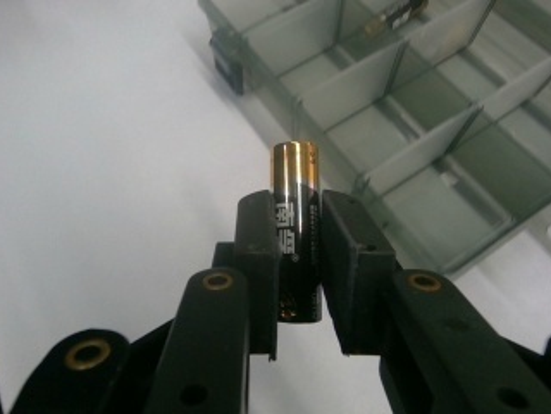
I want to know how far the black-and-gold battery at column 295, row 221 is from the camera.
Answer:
The depth is 3.9 in.
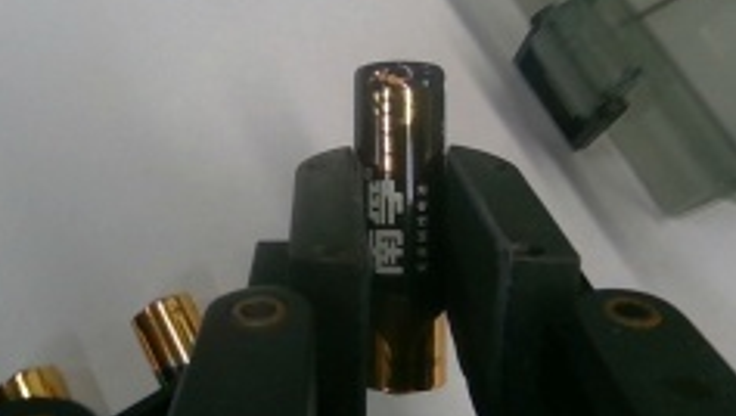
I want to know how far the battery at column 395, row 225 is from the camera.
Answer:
The depth is 3.9 in.
